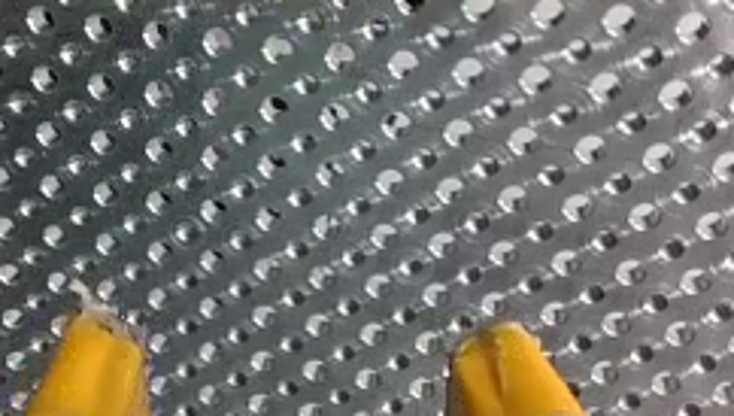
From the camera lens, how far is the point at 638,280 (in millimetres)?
309

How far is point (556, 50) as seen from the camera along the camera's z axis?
0.279 metres

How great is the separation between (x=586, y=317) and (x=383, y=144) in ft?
0.299

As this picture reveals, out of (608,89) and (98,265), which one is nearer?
(608,89)

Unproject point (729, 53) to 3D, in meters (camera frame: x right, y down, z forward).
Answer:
(0.103, -0.044, 0.274)

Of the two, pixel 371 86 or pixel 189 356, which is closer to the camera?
pixel 371 86

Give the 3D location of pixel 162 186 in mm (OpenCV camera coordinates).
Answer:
(-72, -7, 315)

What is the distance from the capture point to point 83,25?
0.963ft

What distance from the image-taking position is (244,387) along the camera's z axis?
13.70 inches

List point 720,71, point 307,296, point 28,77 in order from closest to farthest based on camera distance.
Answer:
point 720,71
point 28,77
point 307,296

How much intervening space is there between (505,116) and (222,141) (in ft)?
0.304

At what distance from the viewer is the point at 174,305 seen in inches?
13.23

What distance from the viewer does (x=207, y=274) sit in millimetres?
328

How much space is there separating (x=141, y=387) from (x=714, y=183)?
0.215 m

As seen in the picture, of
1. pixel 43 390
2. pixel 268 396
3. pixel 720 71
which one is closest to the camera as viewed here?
pixel 43 390

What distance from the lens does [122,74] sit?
299 mm

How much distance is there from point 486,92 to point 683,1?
6.0cm

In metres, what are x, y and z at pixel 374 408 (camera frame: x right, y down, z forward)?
(0.003, 0.075, 0.344)

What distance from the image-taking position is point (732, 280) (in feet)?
0.996

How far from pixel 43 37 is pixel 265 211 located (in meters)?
0.094

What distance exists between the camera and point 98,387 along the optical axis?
11.7 cm

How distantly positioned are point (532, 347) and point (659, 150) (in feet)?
0.597

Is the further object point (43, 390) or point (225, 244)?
point (225, 244)
